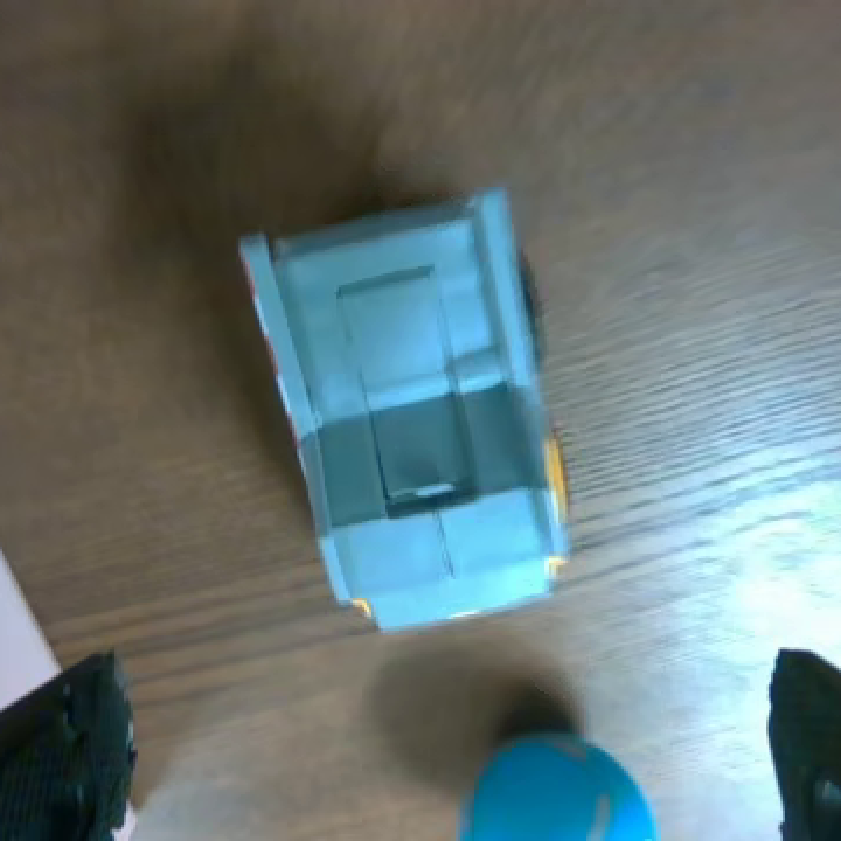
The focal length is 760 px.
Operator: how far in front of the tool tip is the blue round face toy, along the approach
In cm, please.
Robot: roughly 8 cm
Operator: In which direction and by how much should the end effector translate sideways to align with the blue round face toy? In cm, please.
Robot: 3 cm right
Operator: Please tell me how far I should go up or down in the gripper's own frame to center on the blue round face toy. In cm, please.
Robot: 11 cm down
